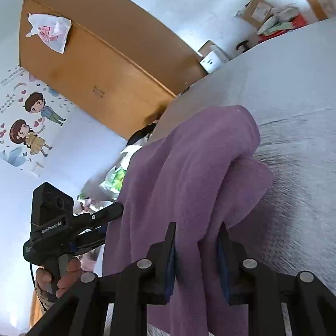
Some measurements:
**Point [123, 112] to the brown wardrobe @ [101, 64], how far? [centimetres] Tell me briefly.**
Straight-line distance, point [123, 112] to the brown wardrobe @ [101, 64]: 45.1 centimetres.

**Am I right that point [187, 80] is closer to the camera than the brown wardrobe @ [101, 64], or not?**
No.

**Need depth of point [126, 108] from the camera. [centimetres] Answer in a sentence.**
From the viewpoint of this photo, point [126, 108] is 135.2 centimetres away.

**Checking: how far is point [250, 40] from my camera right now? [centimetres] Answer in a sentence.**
The camera sees point [250, 40] at a depth of 101.3 centimetres.

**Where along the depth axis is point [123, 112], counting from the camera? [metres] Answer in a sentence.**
The camera sees point [123, 112] at a depth of 1.401 metres.

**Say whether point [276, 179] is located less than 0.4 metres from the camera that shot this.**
Yes.

